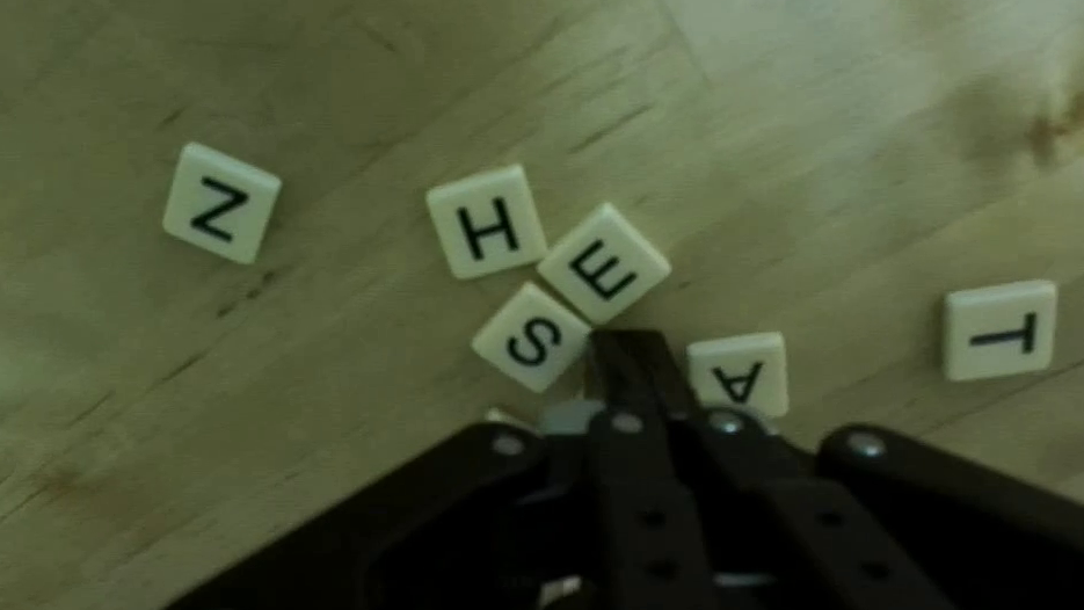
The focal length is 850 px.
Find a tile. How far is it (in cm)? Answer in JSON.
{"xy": [999, 316], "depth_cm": 16.3}
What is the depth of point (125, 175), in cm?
16.4
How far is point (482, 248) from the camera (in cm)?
16.2
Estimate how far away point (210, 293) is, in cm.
17.6
